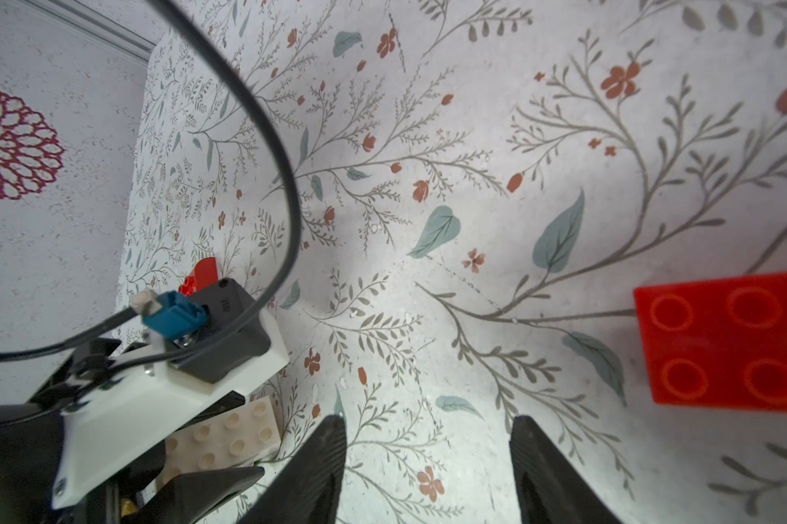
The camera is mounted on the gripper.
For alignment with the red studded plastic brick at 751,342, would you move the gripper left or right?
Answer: Right
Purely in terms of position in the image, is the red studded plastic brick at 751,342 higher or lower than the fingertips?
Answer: Higher
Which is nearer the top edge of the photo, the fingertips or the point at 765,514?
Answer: The fingertips
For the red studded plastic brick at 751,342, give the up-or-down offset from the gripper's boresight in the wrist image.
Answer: Up by 38mm
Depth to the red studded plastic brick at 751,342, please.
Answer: Approximately 74mm
